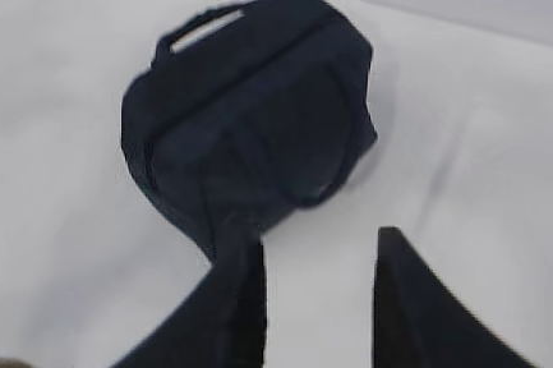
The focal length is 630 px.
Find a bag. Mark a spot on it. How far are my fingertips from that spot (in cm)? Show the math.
Where the fingertips would meet: pixel (316, 271), depth ≈ 12.1 cm
Bag: pixel (247, 125), depth ≈ 51.2 cm
Forward = object depth − fingertip depth = 51.2 − 12.1 = 39.1 cm
Right of the fingertips ≈ -6.0 cm
Down from the fingertips ≈ -3.7 cm
Straight-line distance = √(forward² + right² + down²) = √(39.1² + (-6.0)² + (-3.7)²) = 39.7 cm
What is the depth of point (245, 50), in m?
0.542
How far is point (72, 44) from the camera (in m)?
0.837
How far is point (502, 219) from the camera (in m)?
0.642
